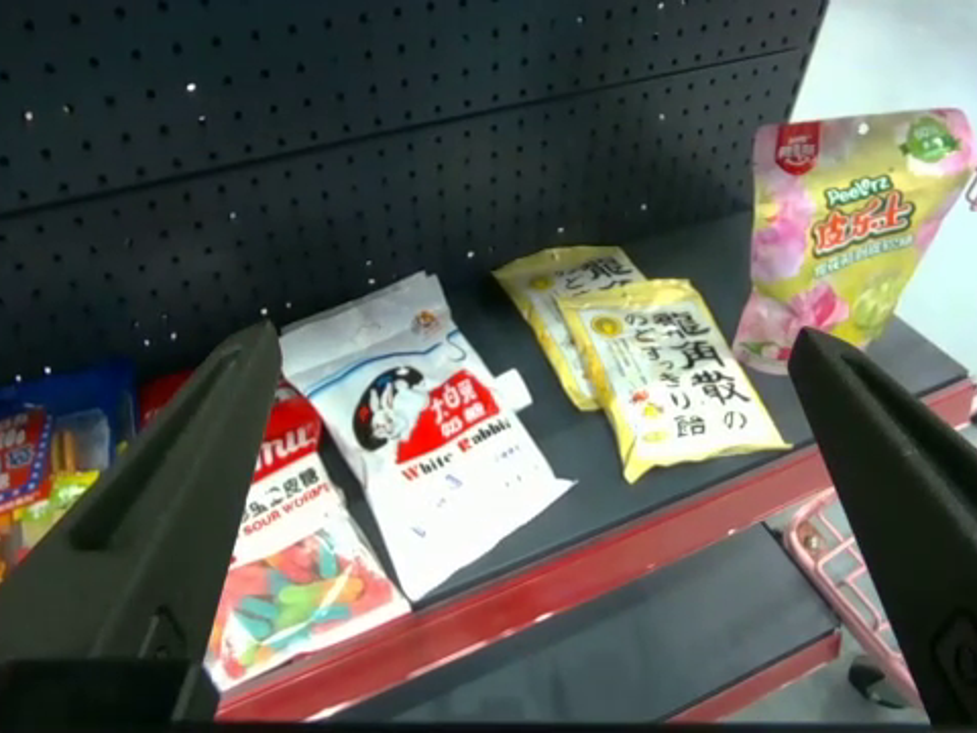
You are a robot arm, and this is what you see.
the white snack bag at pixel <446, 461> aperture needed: 12 cm
